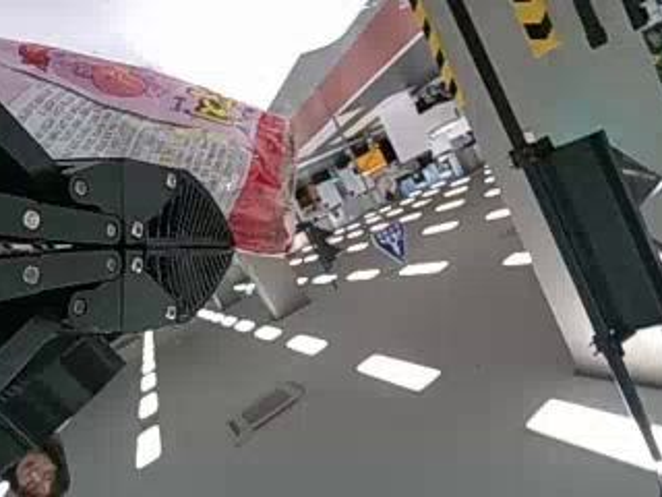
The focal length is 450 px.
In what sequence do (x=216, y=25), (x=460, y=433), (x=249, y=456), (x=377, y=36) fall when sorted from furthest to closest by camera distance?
(x=249, y=456) → (x=377, y=36) → (x=460, y=433) → (x=216, y=25)

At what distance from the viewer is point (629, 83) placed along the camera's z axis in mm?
2280

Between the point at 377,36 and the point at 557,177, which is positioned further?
the point at 377,36

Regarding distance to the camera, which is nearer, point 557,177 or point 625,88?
point 557,177

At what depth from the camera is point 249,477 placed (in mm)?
3745

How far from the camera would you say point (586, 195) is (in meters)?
1.486

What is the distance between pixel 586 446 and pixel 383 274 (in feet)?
19.891

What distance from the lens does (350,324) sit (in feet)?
20.426

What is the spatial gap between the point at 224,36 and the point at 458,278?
5.698 metres

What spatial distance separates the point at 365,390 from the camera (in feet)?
13.617

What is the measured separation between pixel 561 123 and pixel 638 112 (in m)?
0.561

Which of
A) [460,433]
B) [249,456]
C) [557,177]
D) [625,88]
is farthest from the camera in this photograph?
[249,456]

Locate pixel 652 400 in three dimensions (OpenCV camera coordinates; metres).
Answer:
(1.720, 0.816, 2.254)

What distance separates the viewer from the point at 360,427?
3570mm

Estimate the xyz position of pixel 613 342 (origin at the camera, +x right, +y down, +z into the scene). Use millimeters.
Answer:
(1024, 342, 1543)

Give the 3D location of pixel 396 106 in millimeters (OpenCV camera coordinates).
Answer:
(984, -2125, 6646)

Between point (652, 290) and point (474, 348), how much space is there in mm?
2509

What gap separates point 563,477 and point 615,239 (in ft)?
4.346

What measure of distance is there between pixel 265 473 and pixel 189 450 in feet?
5.044

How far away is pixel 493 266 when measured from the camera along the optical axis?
5.731 m

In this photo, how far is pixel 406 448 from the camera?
3010 mm

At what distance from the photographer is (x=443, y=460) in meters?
2.691
